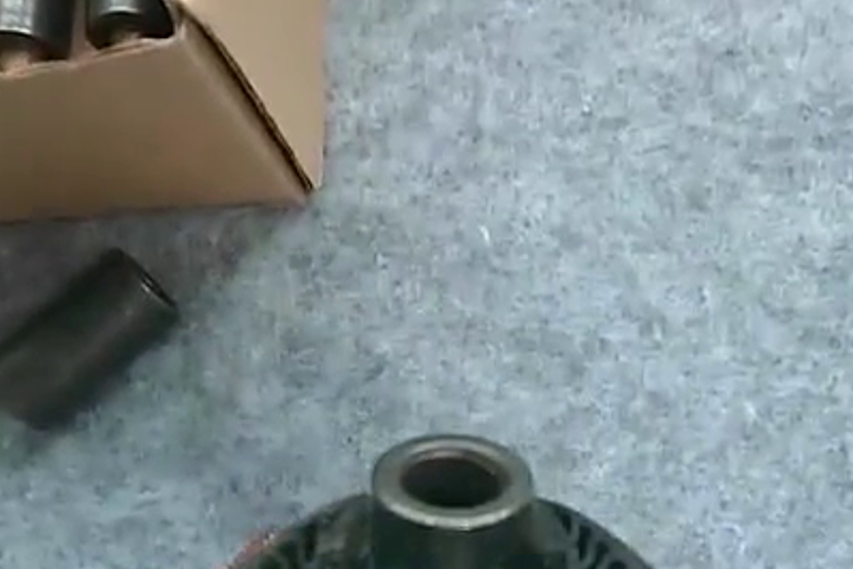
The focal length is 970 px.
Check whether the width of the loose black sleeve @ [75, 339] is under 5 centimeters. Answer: yes
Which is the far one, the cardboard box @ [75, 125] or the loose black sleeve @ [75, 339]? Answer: the loose black sleeve
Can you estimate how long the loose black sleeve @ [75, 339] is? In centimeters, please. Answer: 3.6 centimeters
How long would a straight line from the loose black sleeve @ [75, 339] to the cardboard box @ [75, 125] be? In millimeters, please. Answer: 43 millimeters
